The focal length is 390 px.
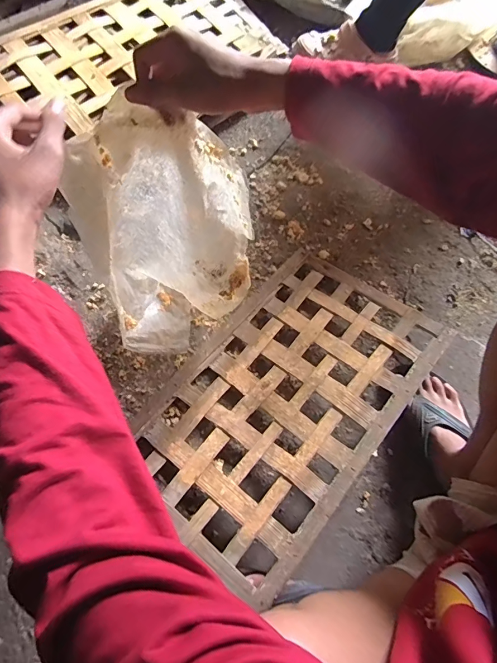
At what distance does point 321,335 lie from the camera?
27.48 inches

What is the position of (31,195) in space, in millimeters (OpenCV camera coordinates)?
(-174, -109, 315)

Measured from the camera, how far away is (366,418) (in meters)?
0.621

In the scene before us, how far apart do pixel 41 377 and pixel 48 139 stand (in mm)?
203

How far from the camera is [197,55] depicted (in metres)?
0.328

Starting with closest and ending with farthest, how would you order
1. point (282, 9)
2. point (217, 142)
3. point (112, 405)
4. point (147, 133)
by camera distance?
point (112, 405) → point (147, 133) → point (217, 142) → point (282, 9)

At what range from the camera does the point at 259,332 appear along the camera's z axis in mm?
708

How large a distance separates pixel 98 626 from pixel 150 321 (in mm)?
538

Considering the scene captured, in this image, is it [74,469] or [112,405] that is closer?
[74,469]

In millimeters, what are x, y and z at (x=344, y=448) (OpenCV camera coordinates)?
(148, 180, 603)

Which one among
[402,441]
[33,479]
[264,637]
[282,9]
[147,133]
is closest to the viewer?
[264,637]

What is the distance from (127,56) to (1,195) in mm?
743

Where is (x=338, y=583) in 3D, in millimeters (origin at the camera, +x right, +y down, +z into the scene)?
(132, 369, 576)

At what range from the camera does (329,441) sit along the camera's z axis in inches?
24.12

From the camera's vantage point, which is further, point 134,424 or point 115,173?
point 134,424

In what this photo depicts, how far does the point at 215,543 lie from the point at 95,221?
1.549 ft

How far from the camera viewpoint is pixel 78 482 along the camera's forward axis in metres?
0.252

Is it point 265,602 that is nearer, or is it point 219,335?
point 265,602

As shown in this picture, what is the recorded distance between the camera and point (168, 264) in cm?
64.2

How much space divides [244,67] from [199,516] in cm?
55.8

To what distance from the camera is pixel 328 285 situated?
75.5 centimetres

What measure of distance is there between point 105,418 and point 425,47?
1.190 meters

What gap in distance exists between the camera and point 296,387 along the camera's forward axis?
68.1 centimetres
